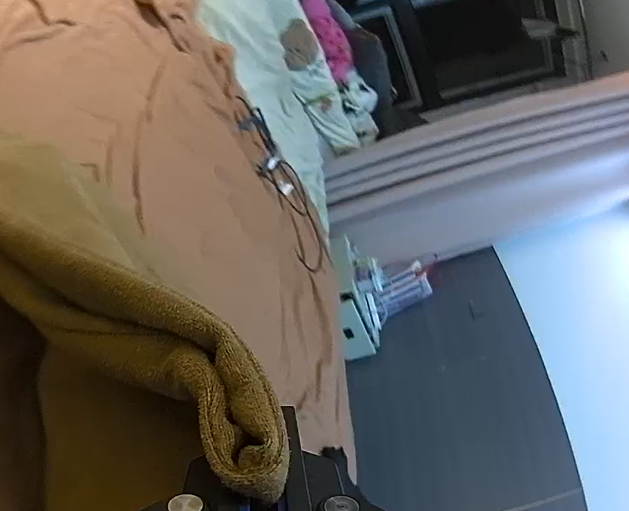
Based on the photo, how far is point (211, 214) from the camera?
0.634m

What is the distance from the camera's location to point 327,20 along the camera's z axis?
1740mm

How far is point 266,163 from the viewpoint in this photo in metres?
0.904

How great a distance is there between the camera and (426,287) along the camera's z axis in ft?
7.118

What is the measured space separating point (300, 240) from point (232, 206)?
0.859 feet

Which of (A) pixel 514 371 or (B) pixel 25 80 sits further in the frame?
(A) pixel 514 371

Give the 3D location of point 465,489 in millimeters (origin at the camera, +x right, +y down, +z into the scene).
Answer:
(630, 900, 1514)

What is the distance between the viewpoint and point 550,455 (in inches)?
58.39

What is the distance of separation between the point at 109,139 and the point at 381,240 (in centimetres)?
179.8

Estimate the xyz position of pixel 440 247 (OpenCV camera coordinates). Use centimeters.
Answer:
(64.1, -4.6, 220.7)

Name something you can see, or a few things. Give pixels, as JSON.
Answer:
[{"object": "tan cloth", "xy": [83, 265]}]

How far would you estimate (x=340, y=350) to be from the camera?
3.501 ft

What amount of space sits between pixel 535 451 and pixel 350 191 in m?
1.374

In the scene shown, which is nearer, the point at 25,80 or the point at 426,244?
the point at 25,80

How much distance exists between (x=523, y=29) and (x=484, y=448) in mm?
2115

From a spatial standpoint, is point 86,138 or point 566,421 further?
point 566,421

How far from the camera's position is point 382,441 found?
1.780 m

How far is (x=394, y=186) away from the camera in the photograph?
1972 millimetres
